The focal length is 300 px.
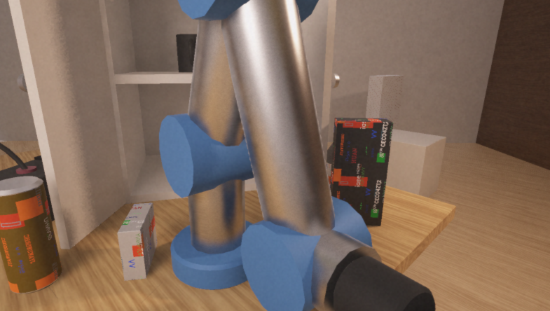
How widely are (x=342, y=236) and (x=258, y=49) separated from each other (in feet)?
0.61

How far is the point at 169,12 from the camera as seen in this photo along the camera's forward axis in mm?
764

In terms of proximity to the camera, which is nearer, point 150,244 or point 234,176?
point 234,176

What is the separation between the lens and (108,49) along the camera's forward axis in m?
0.51

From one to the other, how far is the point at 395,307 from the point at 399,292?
0.01m

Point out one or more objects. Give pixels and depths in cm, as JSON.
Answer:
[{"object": "can", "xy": [24, 232], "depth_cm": 33.1}, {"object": "box", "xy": [361, 164], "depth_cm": 49.2}]

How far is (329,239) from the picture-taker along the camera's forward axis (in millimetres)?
280

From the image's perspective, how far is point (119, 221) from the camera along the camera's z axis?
1.706 ft

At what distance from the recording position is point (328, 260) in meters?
0.26

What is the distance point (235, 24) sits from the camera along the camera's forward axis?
0.816ft

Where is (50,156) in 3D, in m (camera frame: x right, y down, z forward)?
(-0.303, 0.001, 0.394)

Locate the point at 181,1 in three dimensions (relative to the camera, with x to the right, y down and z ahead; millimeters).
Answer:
(-84, -139, 264)

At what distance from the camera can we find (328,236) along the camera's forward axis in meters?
0.29

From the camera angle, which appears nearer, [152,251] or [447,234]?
[152,251]

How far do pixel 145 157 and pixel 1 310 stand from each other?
1.735 feet

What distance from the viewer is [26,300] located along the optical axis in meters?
0.34

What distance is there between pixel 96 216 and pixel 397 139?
2160mm
